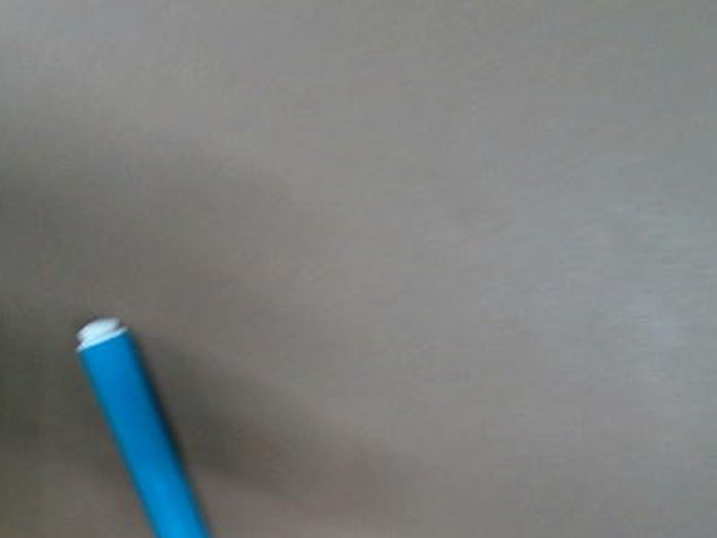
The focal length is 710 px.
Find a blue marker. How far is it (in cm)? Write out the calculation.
Pixel: (162, 498)
Opposite edges: (147, 514), (192, 495)
Span in pixels = √((192 − 147)² + (514 − 495)²) = 49 px
Real span ≈ 1.6 cm
Depth = focal length × real span ÷ span in pixels = 710 × 1.6 ÷ 49 = 23.2 cm
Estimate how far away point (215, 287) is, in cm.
22.4
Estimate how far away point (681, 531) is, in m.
0.232
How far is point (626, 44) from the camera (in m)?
0.205
